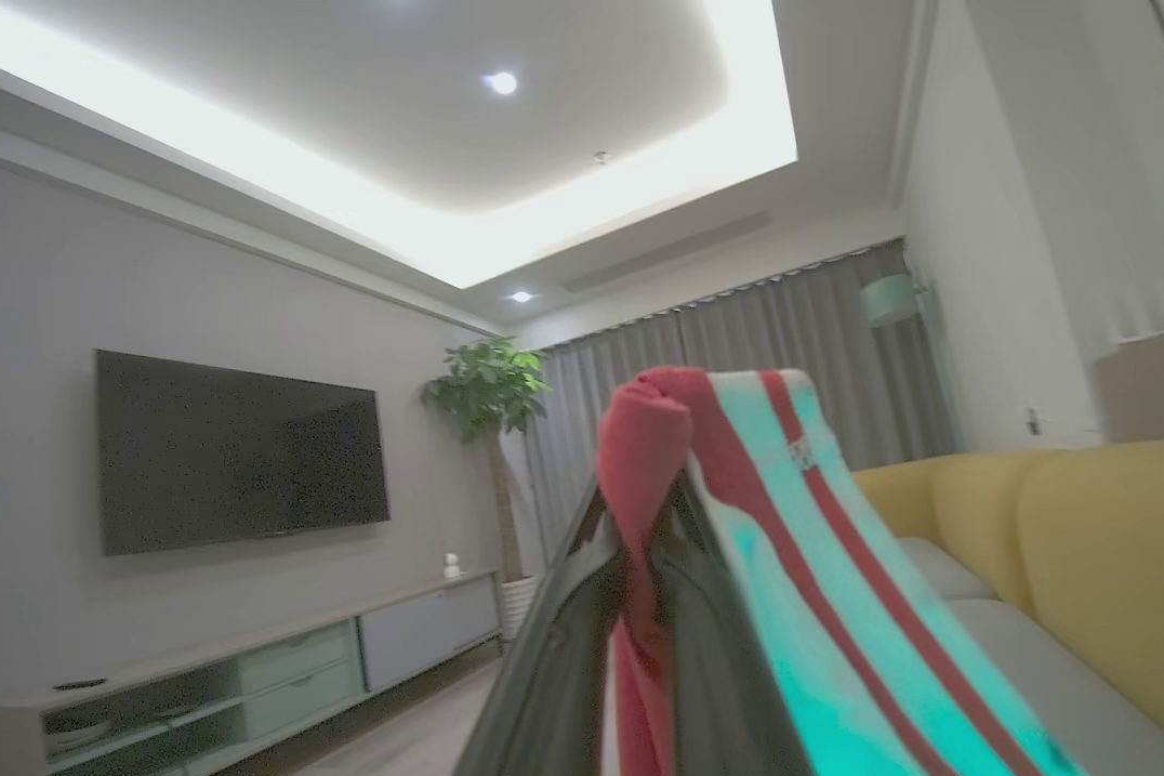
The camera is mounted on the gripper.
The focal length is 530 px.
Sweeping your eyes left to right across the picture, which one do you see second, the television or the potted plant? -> the potted plant
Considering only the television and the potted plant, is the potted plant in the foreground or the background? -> the background
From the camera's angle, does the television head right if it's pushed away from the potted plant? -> no
